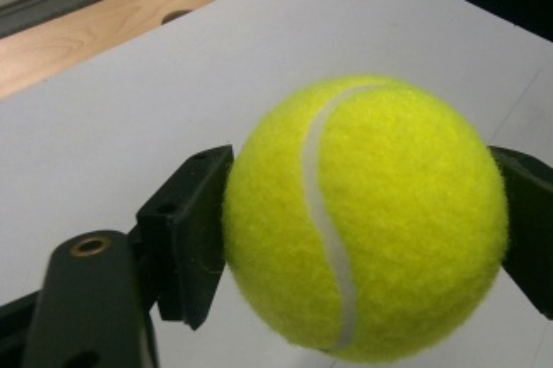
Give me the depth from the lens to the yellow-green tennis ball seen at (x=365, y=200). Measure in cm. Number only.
7.1
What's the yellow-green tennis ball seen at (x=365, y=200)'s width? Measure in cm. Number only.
6.4
